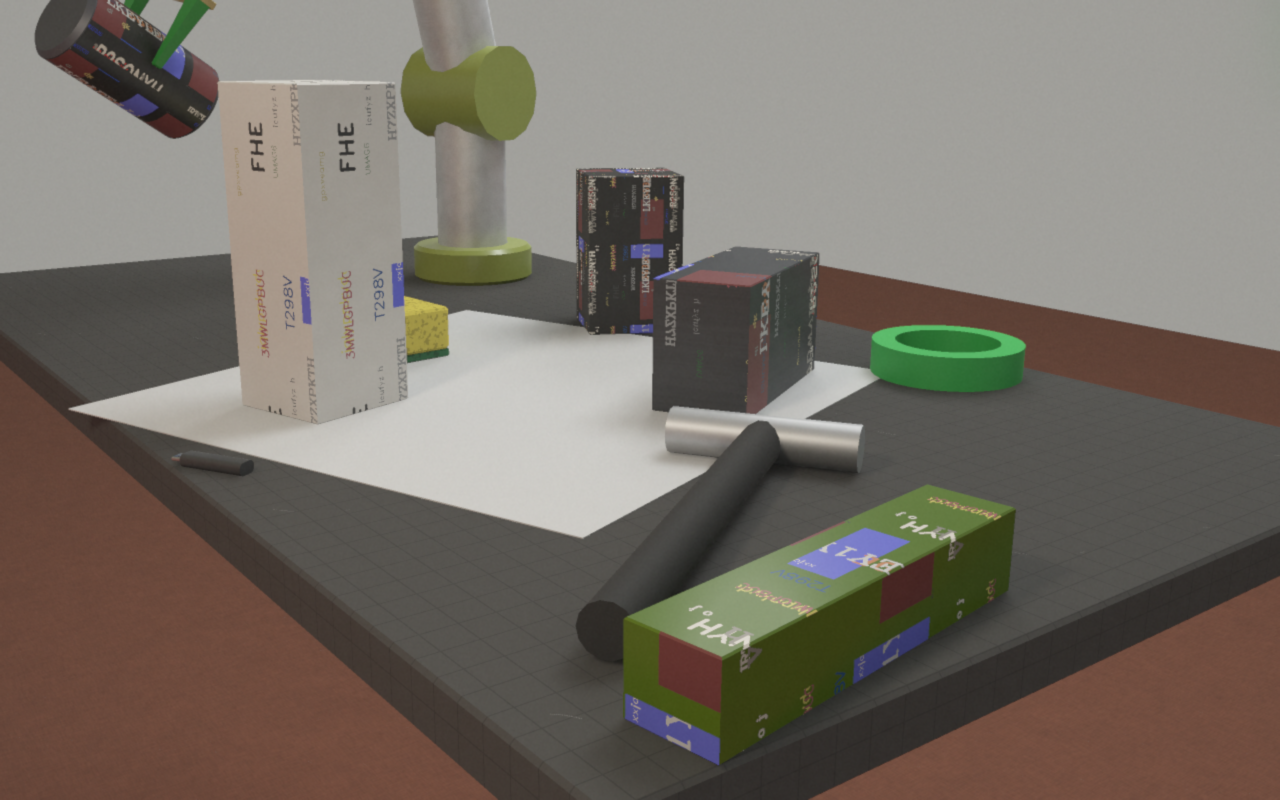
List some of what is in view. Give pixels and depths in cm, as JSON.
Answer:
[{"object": "plug", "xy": [215, 463], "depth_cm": 68.9}]

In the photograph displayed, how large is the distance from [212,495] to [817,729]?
0.365 meters

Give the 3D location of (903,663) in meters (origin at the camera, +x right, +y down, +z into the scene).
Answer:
(0.101, 0.101, 0.482)

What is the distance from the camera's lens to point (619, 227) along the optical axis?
1.017 m

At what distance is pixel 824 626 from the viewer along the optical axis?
1.449 feet

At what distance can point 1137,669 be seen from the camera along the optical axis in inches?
92.53

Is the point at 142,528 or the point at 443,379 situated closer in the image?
the point at 443,379

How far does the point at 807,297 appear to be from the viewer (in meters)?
0.889

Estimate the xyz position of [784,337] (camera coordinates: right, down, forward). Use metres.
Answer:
(0.097, -0.042, 0.849)

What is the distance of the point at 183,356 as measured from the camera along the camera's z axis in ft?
3.130

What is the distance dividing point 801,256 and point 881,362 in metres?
0.097

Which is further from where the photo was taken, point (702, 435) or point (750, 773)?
point (702, 435)

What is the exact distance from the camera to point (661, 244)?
1027 millimetres

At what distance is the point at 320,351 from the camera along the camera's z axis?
0.772 meters

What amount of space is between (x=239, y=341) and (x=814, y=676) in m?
0.503

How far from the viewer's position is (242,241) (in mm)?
785

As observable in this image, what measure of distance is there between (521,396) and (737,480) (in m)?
0.266

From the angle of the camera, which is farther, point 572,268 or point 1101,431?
point 572,268
